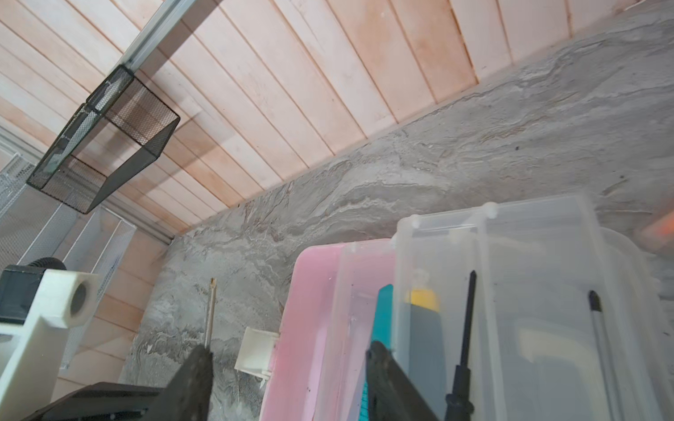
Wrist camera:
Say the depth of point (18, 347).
About 14.0 centimetres.
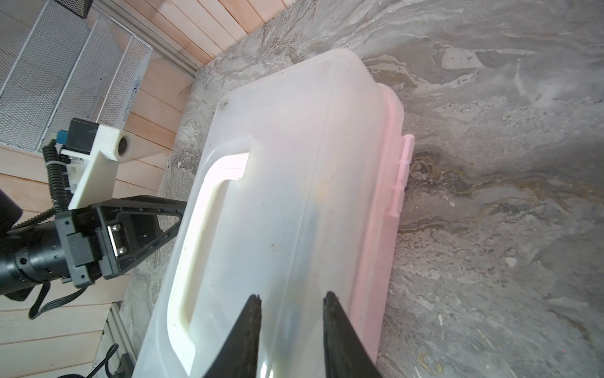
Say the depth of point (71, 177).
About 21.3 centimetres.
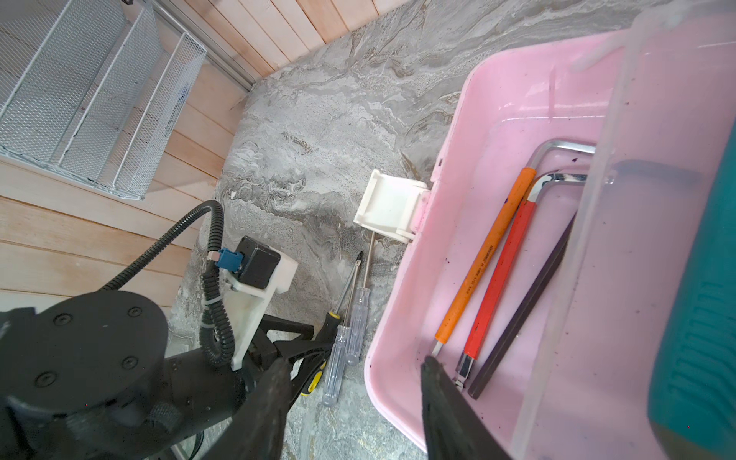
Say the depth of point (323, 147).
About 41.9 centimetres.
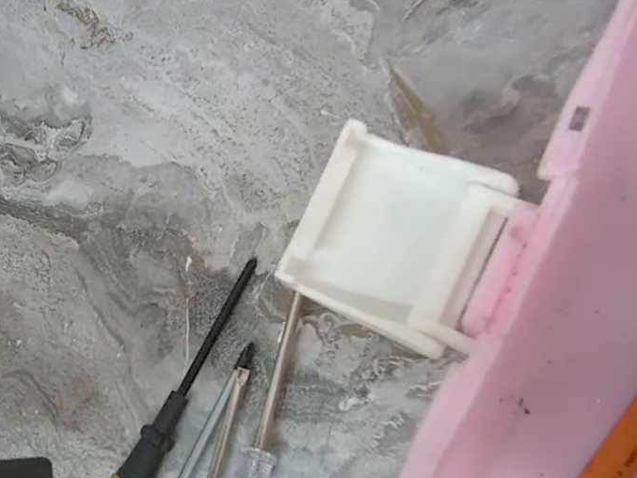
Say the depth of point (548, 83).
About 27.1 centimetres.
